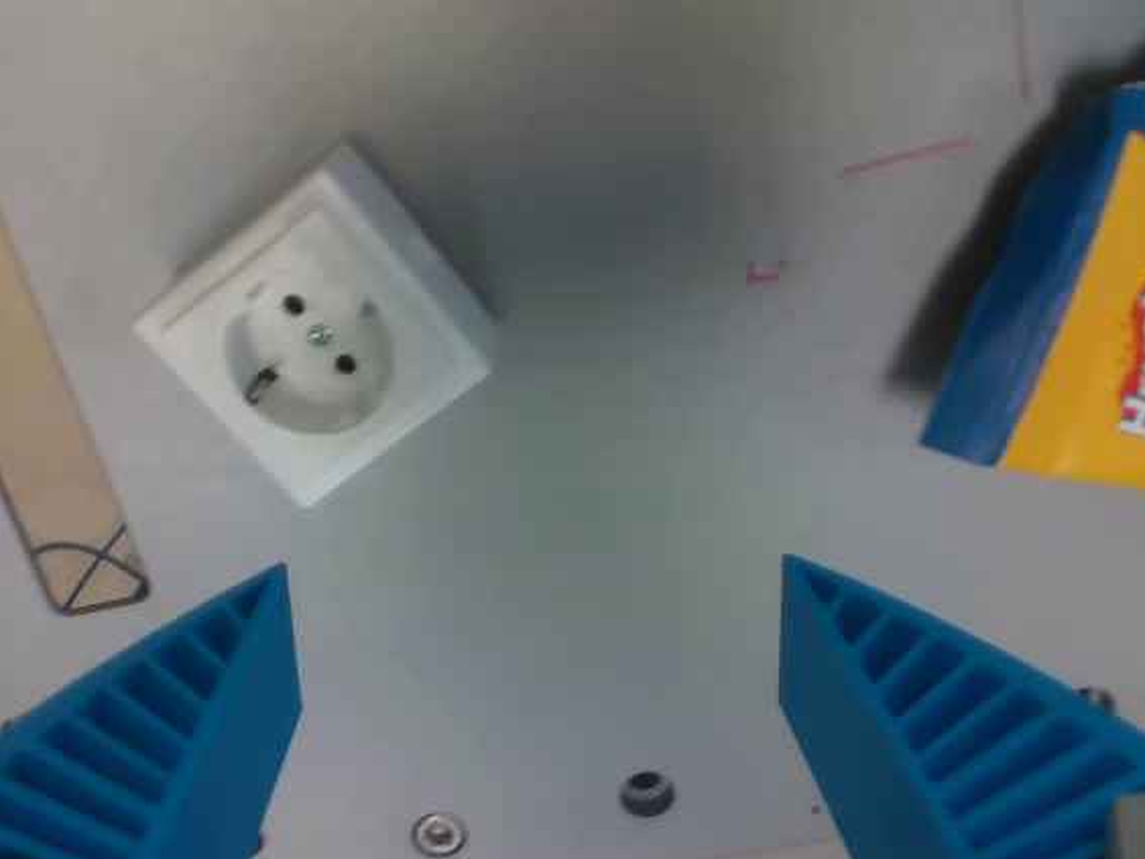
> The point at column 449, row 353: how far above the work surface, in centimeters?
4.9 cm.
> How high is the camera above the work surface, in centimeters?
33.4 cm.
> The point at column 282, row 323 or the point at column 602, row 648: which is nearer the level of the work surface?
The point at column 602, row 648.
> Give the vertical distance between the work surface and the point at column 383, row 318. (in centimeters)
5.0 cm.
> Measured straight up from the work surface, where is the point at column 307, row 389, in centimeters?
3.7 cm.
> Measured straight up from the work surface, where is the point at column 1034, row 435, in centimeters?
3.8 cm.
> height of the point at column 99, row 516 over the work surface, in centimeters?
0.0 cm.
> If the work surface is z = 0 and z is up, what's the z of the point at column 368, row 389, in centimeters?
4.1 cm.
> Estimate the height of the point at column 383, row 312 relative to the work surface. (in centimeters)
5.0 cm.
